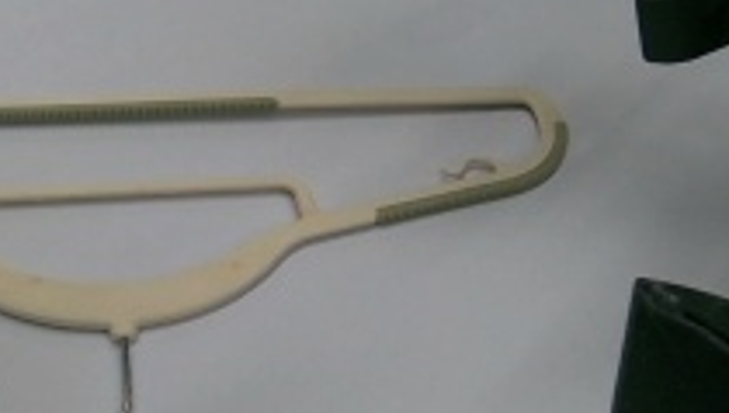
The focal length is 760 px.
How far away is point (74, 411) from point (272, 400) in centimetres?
6.1

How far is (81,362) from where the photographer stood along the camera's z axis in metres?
0.23

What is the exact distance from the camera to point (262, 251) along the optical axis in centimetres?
27.6

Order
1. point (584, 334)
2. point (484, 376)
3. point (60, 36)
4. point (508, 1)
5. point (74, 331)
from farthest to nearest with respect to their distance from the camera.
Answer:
point (508, 1)
point (60, 36)
point (584, 334)
point (484, 376)
point (74, 331)

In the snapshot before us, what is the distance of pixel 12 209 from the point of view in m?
0.27

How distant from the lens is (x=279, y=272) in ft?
0.90

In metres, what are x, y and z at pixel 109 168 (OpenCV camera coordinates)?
(-0.104, -0.016, 0.298)

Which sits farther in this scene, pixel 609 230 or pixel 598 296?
pixel 609 230

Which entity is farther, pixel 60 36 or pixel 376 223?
pixel 60 36

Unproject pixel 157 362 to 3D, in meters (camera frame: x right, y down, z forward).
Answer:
(-0.066, 0.050, 0.233)

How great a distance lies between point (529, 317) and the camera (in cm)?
28.2

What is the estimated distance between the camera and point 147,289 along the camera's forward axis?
252mm

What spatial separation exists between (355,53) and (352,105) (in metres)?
0.05

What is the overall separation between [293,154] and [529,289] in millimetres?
111

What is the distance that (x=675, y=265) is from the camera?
319mm

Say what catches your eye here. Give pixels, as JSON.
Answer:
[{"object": "hanger", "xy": [95, 296]}]

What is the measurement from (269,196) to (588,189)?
13.9cm

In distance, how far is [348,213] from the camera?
0.30 m
